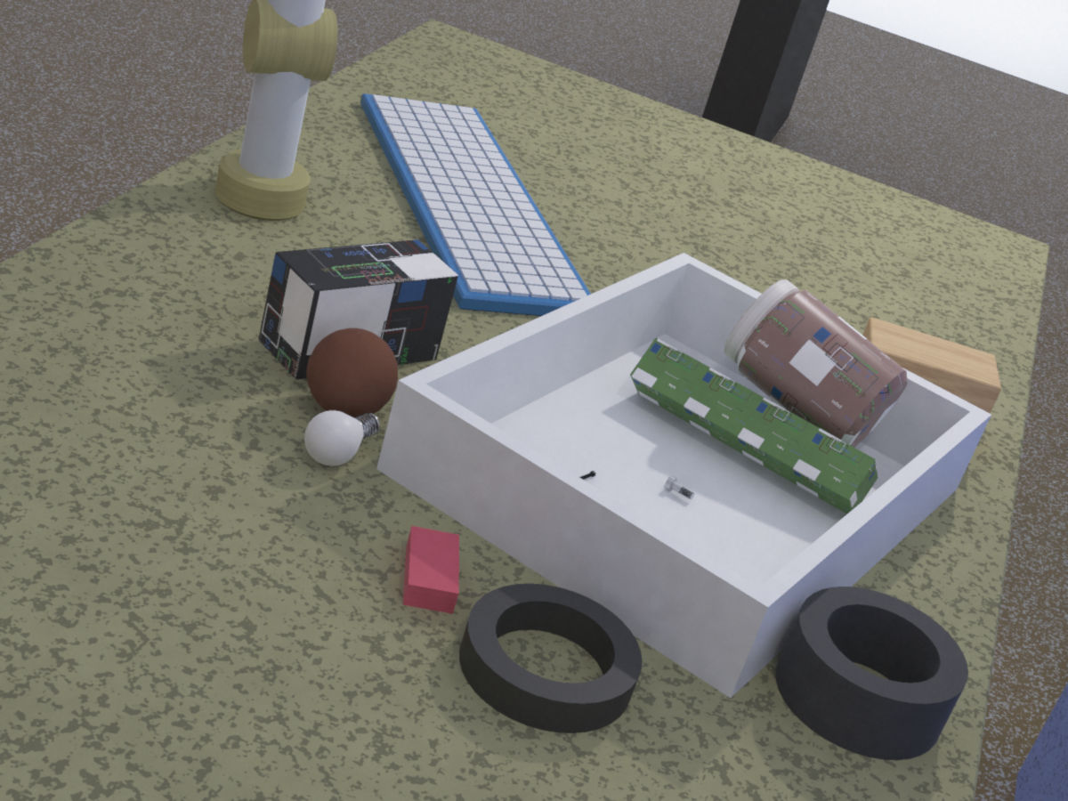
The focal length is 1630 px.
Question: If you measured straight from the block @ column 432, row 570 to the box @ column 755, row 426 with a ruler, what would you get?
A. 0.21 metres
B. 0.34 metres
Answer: B. 0.34 metres

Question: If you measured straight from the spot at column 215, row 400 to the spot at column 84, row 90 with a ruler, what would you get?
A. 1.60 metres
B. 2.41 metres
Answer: B. 2.41 metres

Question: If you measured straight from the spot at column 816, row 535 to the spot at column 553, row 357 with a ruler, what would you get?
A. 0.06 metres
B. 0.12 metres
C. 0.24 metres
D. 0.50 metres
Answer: C. 0.24 metres

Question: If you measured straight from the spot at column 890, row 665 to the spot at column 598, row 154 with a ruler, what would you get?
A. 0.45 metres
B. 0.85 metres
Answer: B. 0.85 metres

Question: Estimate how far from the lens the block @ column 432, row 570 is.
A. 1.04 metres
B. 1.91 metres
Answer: A. 1.04 metres

